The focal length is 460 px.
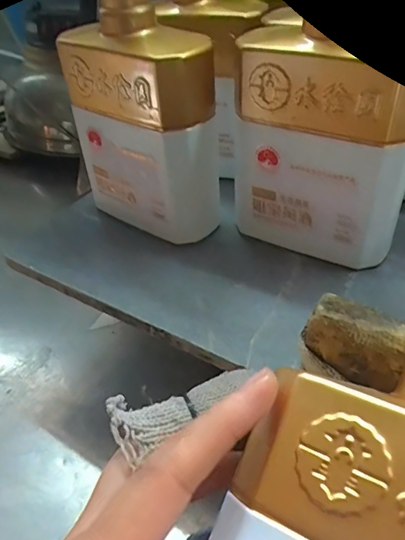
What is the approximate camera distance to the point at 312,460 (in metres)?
0.140

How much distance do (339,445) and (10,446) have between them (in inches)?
12.38

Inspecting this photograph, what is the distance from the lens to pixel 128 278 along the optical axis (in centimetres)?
33.3

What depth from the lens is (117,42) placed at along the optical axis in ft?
0.937

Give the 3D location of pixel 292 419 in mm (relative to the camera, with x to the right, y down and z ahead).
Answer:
(29, 47, 147)

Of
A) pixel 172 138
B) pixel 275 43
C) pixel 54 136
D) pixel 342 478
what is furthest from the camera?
pixel 54 136

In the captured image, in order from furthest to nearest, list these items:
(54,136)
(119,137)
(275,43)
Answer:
(54,136)
(119,137)
(275,43)

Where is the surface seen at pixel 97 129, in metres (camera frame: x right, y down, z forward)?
(-0.074, -0.099, 0.325)

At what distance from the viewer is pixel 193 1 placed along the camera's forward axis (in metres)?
0.333

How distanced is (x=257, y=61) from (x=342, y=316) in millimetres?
161

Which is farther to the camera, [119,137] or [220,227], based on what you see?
[220,227]

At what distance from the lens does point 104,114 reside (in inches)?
12.32

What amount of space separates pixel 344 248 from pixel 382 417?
0.603 feet

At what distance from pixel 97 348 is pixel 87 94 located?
23.5cm

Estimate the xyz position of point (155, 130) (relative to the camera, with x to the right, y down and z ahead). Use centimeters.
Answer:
(-2.9, -8.7, 28.9)

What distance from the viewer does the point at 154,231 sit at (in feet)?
1.140

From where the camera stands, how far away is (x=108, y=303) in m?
0.314

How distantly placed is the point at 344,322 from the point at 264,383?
52 mm

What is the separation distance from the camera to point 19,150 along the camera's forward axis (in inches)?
26.00

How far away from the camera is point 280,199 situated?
316mm

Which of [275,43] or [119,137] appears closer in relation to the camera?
[275,43]

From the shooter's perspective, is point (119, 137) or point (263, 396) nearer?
point (263, 396)

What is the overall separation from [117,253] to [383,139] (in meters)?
0.201
